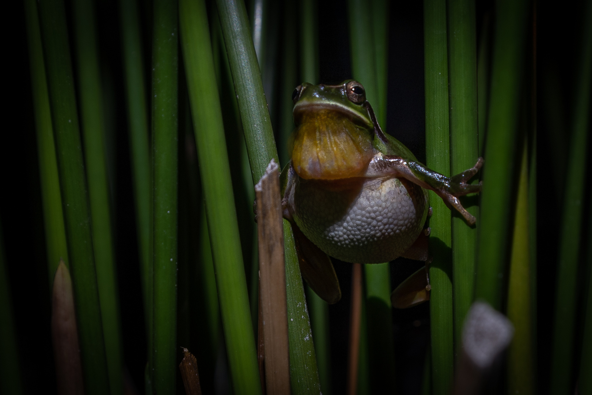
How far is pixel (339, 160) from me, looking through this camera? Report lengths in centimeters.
6.6
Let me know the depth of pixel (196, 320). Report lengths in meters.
0.092
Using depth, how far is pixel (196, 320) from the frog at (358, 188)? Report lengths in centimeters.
4.6
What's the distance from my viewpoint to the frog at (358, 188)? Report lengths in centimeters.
7.1
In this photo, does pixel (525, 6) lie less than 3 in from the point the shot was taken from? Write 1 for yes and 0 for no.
1
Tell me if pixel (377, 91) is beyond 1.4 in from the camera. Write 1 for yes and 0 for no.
1
